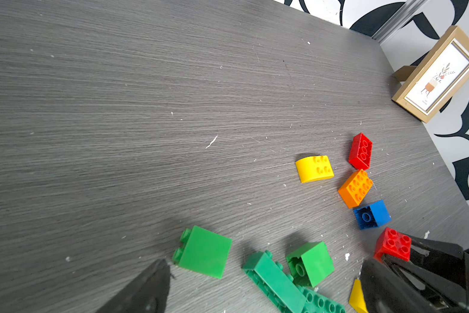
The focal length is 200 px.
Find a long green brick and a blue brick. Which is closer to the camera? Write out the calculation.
Long green brick: pixel (265, 272), depth ~ 19.3 cm
Blue brick: pixel (373, 216), depth ~ 30.7 cm
Compare the depths: 19.3 < 30.7
Closer to the camera: long green brick
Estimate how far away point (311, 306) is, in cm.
21.4
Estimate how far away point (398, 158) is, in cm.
47.1
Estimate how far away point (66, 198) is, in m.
0.169
